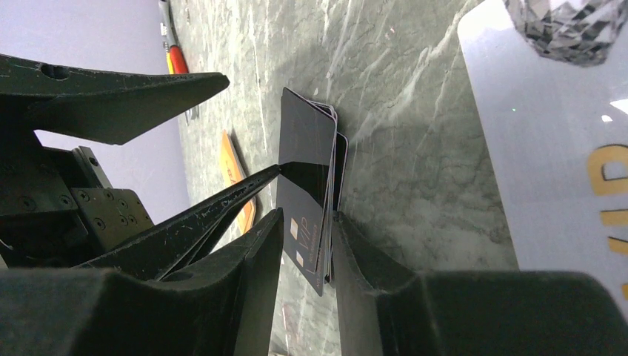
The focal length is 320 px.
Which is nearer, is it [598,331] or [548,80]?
[598,331]

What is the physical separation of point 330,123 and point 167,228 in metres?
0.082

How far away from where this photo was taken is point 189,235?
0.138 m

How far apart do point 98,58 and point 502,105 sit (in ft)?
2.438

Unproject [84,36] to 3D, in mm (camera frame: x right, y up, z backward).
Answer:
(-441, 262, -596)

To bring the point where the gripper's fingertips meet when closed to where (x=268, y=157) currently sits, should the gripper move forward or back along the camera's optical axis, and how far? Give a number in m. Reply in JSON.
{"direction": "forward", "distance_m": 0.077}

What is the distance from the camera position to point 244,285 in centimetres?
7.5

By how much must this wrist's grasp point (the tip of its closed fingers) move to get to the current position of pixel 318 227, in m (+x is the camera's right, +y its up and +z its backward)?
(0.005, -0.007, -0.014)

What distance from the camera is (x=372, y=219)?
131 millimetres

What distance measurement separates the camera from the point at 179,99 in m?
0.175

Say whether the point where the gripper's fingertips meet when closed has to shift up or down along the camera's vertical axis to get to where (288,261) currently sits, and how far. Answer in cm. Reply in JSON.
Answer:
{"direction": "down", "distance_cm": 4.0}

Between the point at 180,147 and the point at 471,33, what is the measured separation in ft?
2.323

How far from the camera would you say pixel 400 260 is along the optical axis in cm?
12.1

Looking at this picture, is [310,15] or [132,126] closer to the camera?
[310,15]

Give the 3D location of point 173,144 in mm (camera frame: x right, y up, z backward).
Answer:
(-314, 69, -689)

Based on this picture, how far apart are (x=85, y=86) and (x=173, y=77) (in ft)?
0.127

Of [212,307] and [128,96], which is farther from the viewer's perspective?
[128,96]

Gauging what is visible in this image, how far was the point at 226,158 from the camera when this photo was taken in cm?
30.1

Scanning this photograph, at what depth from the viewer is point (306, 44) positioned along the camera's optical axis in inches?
6.17

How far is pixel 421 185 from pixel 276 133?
0.122 m

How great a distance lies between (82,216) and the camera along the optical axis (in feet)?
0.457

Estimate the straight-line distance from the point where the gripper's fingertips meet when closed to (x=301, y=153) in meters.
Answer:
0.036

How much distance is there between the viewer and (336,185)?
149 mm

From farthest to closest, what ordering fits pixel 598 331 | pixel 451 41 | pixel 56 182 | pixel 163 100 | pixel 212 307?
pixel 163 100 > pixel 56 182 > pixel 451 41 > pixel 212 307 > pixel 598 331

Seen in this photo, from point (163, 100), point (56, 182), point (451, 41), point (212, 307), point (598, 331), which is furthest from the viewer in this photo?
point (163, 100)

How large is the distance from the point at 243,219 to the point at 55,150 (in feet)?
0.476

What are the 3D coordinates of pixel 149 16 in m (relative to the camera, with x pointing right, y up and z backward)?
(-0.345, 0.324, -0.647)
